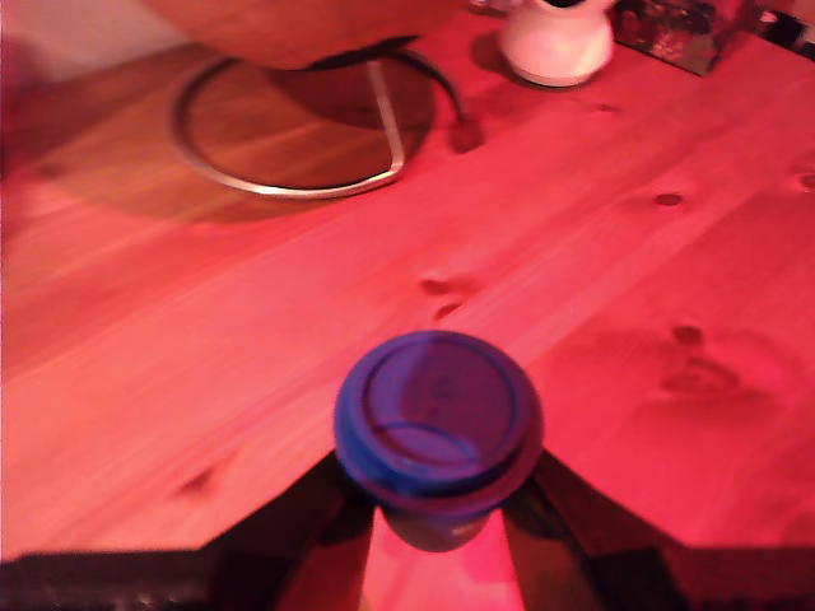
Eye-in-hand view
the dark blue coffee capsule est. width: 3cm
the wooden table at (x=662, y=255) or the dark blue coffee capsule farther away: the wooden table
